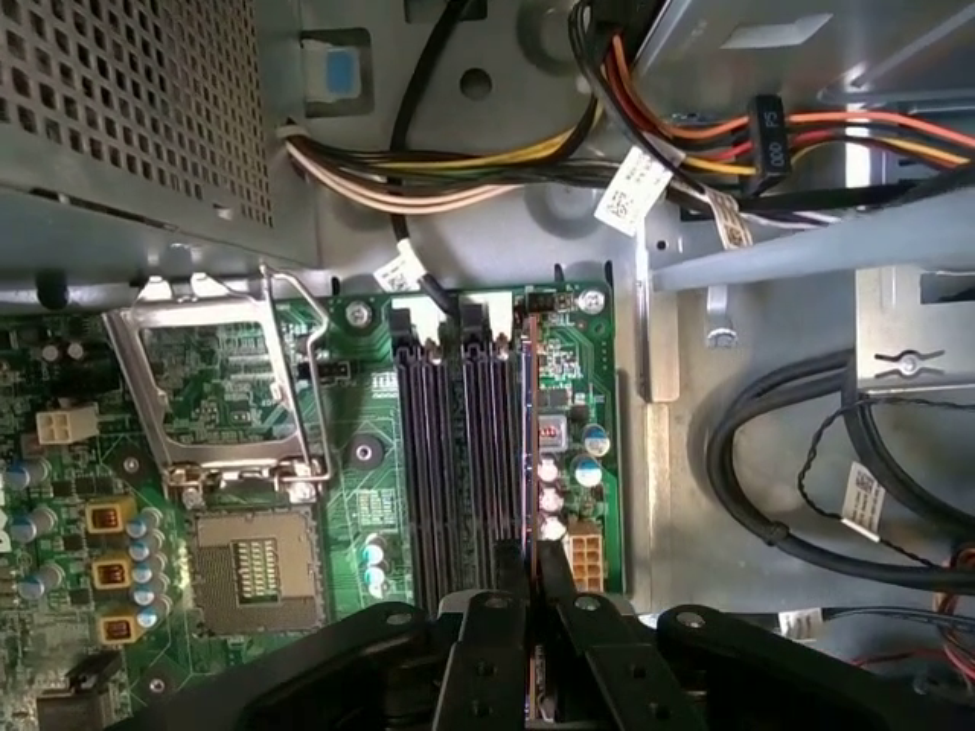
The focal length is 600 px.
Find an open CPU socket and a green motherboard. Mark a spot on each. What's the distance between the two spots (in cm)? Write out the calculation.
Open CPU socket: pixel (252, 567), depth: about 19.3 cm
Green motherboard: pixel (360, 503), depth: about 19.2 cm
Difference across the image: about 4.1 cm
Depth difference = 19.3 - 19.2 = 0.1 cm
Distance = sqrt(difference across the image^2 + depth difference^2) = sqrt(4.1^2 + 0.1^2) = 4.1 cm
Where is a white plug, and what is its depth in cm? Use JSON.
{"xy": [588, 552], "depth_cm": 18.4}
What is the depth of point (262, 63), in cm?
15.4
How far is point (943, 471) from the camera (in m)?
0.201
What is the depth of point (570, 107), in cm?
19.0
